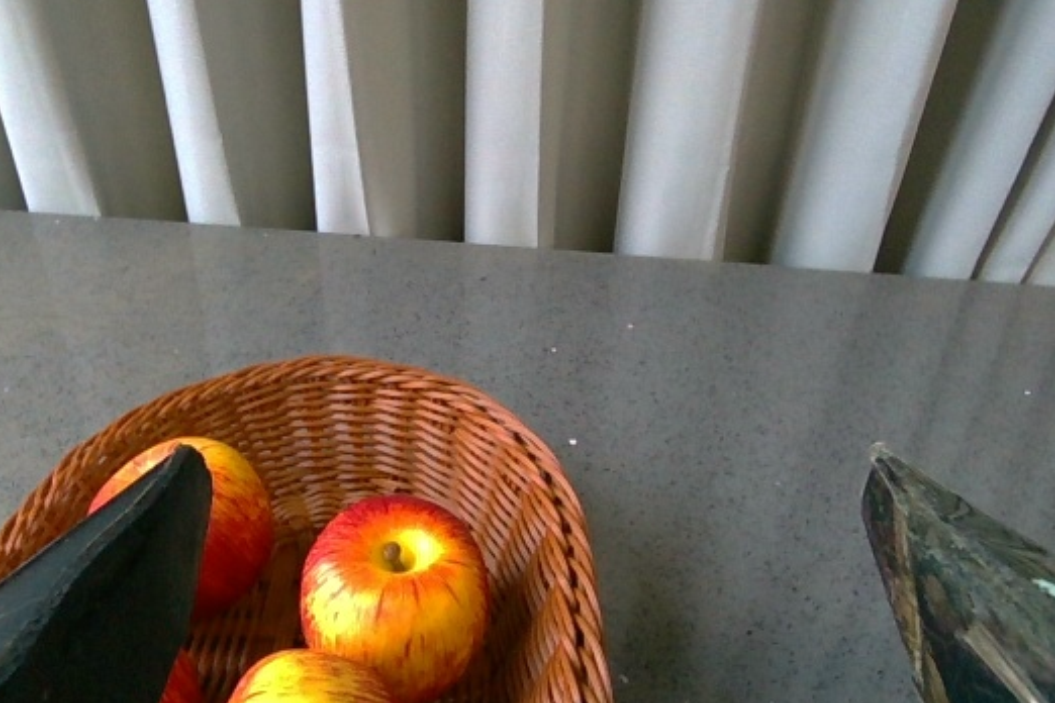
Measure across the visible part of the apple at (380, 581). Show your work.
True size ≈ 7.0 cm
Edges: (316, 542), (481, 643)
Apparent size = √((481 - 316)² + (643 - 542)²) = 193 px
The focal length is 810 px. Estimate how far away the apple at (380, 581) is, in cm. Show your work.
Depth = focal length × true size / apparent size = 810 × 7.0 / 193 = 29.4 cm
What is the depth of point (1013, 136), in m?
0.588
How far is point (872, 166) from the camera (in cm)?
61.6
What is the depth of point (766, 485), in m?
0.449
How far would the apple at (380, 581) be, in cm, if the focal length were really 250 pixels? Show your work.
Depth = focal length × true size / apparent size = 250 × 7.0 / 193 = 9.1 cm
